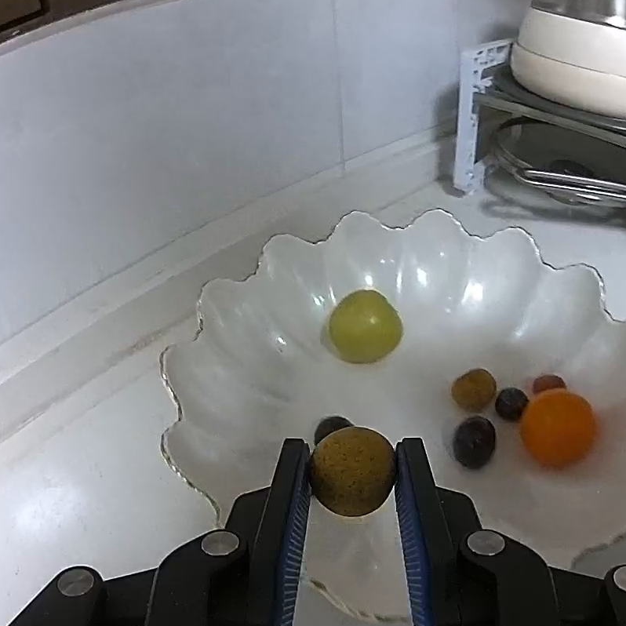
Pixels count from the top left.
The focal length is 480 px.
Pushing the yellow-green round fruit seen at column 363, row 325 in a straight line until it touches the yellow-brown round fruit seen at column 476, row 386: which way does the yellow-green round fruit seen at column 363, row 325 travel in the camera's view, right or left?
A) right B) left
A) right
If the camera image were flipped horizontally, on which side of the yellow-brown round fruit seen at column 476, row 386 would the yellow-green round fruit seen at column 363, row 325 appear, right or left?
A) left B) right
B) right
